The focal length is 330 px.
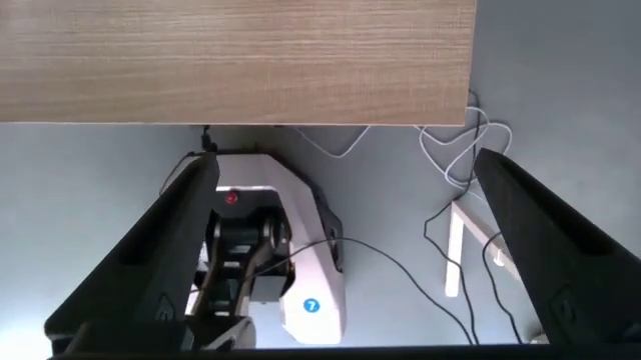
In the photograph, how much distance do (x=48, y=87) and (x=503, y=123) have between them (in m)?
1.040

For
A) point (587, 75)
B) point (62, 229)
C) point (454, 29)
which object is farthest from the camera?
point (62, 229)

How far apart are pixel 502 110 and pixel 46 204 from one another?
1.575 metres

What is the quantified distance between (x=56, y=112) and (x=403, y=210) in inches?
35.67

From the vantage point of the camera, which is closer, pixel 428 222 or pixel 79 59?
pixel 79 59

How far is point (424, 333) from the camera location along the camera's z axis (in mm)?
1141

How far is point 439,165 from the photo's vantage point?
994 millimetres

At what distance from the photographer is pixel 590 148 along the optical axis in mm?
958

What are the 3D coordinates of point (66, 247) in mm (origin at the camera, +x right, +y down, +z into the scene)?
(-950, 264, 1214)

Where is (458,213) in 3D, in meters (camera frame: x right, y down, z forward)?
(0.407, 0.106, 0.960)

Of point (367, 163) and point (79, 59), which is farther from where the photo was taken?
point (367, 163)

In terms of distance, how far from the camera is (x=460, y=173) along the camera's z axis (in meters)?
0.994

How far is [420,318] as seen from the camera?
113.2 cm

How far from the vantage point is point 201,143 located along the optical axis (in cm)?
104.4

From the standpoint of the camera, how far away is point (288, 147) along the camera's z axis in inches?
41.14

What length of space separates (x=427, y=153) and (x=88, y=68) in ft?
2.857

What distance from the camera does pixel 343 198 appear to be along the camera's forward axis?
1060 mm

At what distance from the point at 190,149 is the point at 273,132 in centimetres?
27.8

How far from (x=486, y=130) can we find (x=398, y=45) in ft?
2.629

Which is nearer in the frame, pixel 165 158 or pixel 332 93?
pixel 332 93

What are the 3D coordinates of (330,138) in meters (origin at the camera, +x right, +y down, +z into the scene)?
(0.032, -0.122, 1.024)

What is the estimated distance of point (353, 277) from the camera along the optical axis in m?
1.128

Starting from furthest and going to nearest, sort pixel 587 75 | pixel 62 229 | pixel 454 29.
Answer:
pixel 62 229, pixel 587 75, pixel 454 29
